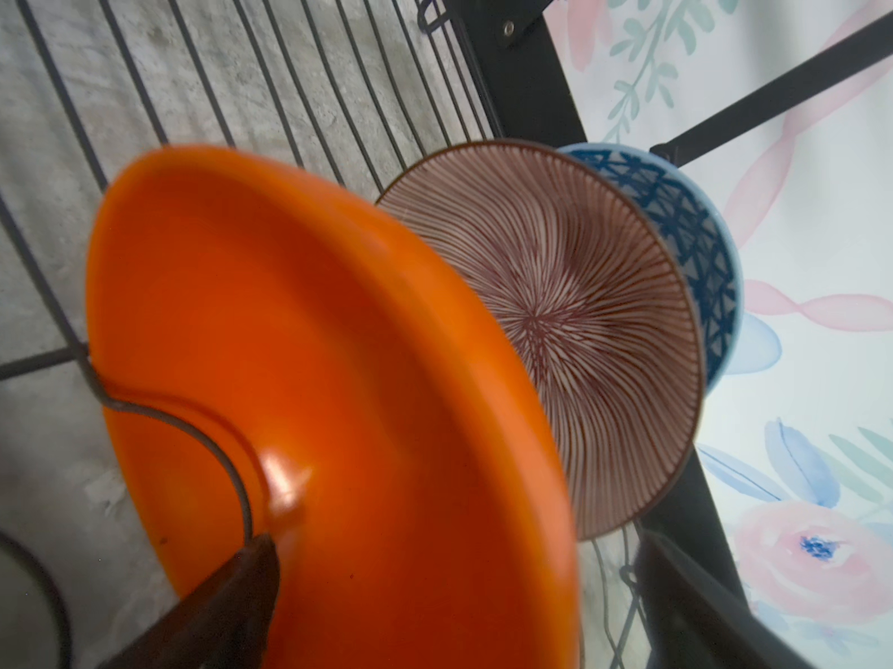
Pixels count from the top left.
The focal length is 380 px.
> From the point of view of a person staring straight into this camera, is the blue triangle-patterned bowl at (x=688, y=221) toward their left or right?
Left.
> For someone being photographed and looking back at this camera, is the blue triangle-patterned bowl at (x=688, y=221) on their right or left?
Left.
